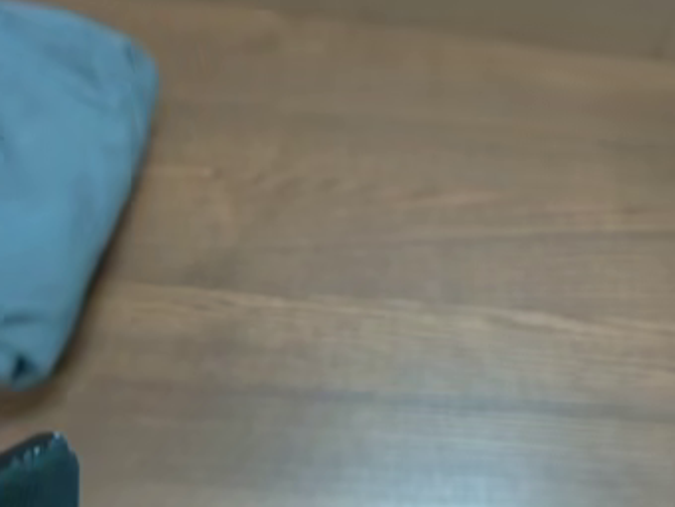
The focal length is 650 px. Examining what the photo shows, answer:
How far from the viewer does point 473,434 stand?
1.324ft

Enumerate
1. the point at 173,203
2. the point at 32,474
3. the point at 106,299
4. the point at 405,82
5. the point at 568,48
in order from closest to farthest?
the point at 32,474, the point at 106,299, the point at 173,203, the point at 405,82, the point at 568,48

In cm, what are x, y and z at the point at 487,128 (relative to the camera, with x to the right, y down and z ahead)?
(14.2, -11.8, 59.7)

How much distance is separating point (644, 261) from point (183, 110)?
0.412 meters

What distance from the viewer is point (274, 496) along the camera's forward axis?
0.372 meters

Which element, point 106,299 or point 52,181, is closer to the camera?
point 52,181

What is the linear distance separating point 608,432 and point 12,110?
1.414 ft

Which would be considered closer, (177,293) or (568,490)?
(568,490)

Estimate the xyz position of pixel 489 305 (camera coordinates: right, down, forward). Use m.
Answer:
(0.112, 0.038, 0.469)

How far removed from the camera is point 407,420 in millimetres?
406

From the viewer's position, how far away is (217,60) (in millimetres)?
626

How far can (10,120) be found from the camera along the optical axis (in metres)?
0.409

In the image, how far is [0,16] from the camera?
0.461 metres

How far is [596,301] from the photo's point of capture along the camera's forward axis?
0.478 metres

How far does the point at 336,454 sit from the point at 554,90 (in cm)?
44.6

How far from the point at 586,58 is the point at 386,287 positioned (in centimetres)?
40.4

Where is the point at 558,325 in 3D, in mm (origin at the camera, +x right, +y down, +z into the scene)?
(162, 52, 462)

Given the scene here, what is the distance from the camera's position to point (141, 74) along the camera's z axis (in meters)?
0.484

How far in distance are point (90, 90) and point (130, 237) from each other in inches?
4.16

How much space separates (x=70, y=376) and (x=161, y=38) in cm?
36.6

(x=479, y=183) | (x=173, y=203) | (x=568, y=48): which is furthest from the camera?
(x=568, y=48)

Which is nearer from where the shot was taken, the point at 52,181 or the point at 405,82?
the point at 52,181

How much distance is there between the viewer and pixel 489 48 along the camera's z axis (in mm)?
683
